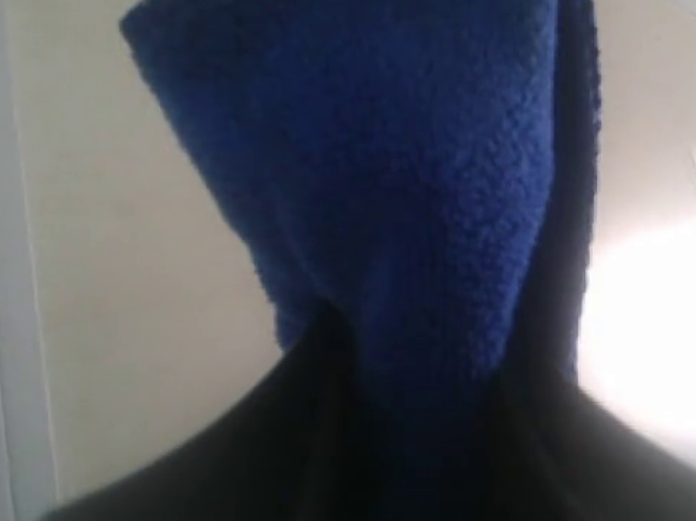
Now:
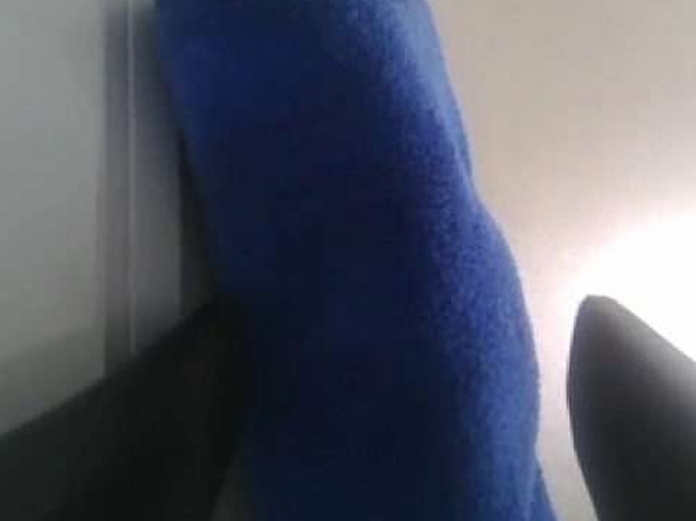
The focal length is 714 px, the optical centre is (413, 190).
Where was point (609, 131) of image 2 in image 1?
hidden
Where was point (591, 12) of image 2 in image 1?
hidden
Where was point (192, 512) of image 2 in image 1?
on the gripper
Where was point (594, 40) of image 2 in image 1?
hidden
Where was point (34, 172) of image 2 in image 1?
out of view
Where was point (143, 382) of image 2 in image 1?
on the gripper
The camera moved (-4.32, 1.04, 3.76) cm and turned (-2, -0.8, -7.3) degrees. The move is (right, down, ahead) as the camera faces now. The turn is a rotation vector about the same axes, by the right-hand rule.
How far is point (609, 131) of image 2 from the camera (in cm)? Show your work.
Same point in image 1: hidden, so can't triangulate
Depth ≈ 30.0 cm
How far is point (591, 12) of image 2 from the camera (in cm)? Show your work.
Same point in image 1: hidden, so can't triangulate
Depth ≈ 30.9 cm
